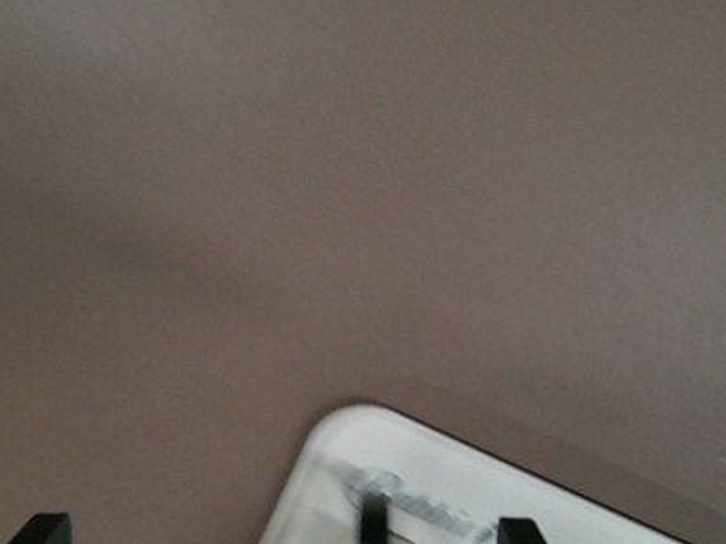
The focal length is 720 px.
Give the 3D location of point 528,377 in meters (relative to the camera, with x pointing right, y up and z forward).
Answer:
(0.088, -0.057, 0.389)

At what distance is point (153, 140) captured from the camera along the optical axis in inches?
15.14

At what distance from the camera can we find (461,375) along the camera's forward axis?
39.0cm

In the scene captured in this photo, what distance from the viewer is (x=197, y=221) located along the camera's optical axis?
38.8 cm

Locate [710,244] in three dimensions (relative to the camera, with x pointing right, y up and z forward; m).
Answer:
(0.178, 0.014, 0.377)

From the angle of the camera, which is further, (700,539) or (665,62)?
(700,539)

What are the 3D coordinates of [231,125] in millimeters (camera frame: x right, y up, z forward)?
(-70, 78, 382)

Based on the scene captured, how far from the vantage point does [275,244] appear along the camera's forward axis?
0.388m

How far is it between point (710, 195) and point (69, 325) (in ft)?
1.148

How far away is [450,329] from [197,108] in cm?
17.9

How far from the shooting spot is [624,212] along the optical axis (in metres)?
0.377

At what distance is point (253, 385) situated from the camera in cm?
39.6

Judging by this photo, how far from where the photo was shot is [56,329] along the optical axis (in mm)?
398

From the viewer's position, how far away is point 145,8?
377mm

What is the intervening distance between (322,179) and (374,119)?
0.135 feet

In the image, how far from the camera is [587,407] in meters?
0.389

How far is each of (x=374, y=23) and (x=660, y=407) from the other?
0.825 ft

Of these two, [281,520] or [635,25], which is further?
[281,520]

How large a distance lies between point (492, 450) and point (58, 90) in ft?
1.007

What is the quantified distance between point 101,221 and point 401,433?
201 mm

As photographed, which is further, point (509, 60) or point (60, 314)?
point (60, 314)
